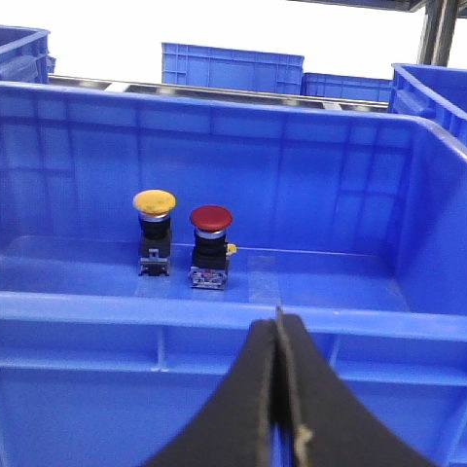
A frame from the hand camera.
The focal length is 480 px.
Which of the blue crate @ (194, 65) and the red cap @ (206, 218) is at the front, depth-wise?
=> The red cap
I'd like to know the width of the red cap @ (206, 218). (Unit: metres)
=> Approx. 0.038 m
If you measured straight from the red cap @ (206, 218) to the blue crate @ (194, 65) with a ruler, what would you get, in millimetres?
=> Approx. 1115 mm
